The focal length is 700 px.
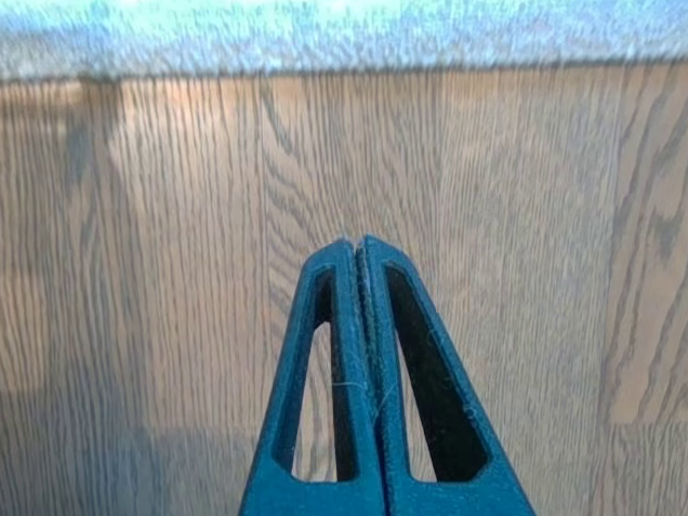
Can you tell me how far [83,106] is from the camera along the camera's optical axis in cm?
49.5

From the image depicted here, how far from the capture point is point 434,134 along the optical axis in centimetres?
50.3

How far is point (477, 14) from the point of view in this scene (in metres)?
0.482

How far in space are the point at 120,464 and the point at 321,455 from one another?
0.165m

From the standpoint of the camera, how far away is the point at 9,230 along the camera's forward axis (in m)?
0.512

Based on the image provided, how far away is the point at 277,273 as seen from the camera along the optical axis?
20.56 inches

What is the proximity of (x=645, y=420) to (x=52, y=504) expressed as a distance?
1.582 feet

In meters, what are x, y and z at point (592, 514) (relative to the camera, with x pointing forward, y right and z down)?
(0.561, 0.197, 0.206)

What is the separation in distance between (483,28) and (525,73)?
0.140 feet

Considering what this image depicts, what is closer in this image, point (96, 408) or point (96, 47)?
point (96, 47)

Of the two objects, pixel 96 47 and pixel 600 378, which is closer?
pixel 96 47

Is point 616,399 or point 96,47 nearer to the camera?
point 96,47

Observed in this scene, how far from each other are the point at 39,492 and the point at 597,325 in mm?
466

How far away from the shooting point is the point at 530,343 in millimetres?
533

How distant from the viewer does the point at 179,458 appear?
55.2cm

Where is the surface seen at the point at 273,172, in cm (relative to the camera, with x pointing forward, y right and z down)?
(50.7, -5.3, -6.0)

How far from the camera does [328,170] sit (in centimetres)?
50.7

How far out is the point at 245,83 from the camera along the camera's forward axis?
0.494 m

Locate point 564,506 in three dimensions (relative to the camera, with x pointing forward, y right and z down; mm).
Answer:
(560, 174, 200)

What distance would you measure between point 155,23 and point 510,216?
0.283 metres

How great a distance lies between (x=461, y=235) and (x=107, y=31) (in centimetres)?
28.6
